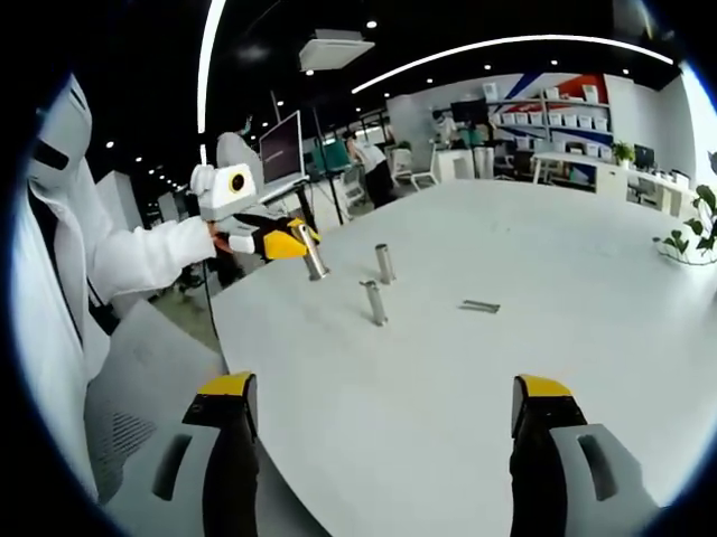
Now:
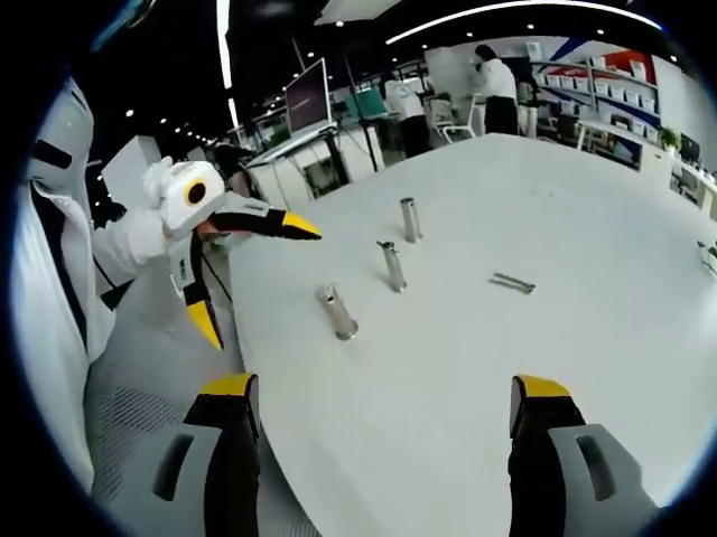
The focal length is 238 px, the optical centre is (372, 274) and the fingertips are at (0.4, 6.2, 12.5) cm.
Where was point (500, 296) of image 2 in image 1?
[471, 319]
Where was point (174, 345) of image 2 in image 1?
[167, 377]
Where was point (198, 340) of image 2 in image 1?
[189, 374]
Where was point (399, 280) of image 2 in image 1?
[381, 315]
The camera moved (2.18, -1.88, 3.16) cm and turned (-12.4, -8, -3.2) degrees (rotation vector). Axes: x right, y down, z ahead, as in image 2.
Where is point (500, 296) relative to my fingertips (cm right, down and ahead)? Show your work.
In image 1: (471, 319)
Lens distortion: too large to triangulate
Estimated depth ≈ 22.8 cm
Right of the camera ≈ 13.7 cm
Down from the camera ≈ 2.3 cm
From the fingertips = (right, down, depth) − fingertips = (13.7, 2.3, 22.8) − (0.4, 6.2, 12.5) = (13.3, -3.9, 10.3) cm
Would the fingertips close on that exact spot? no
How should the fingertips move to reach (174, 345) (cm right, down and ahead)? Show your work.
In image 1: (167, 377)
Lens distortion: significant, but it mostly cancels in the depth
With the camera's turn undone = (167, 377) rotated by (12.4, 8, 3.2) degrees = (225, 305)
Shift in x = 225 − 174 = 51 px
Pixels from centre = 225 − 372 = -147 px
Depth = (focal length × move right − pixels from centre × move ahead) / shift = (238 × 2.18 − (-147) × 3.16) / 51 = (518.84 − (-464.52)) / 51 = 983.36 / 51 = 19.3 cm
Right of the camera ≈ -22.7 cm
Down from the camera ≈ 8.1 cm
From the fingertips = (right, down, depth) − fingertips = (-22.7, 8.1, 19.3) − (0.4, 6.2, 12.5) = (-23.1, 1.9, 6.8) cm
Would the fingertips close on that exact spot? no
